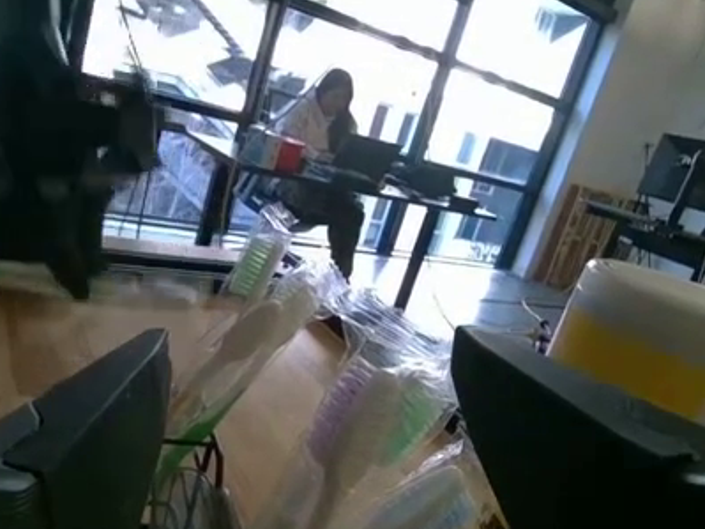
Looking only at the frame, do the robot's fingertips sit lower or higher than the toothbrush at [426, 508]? Higher
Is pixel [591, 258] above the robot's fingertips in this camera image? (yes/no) Yes
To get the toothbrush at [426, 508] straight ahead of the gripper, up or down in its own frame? down
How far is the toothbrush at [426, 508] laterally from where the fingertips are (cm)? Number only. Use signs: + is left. -3.6
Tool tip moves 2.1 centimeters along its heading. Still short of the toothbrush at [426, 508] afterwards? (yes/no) Yes
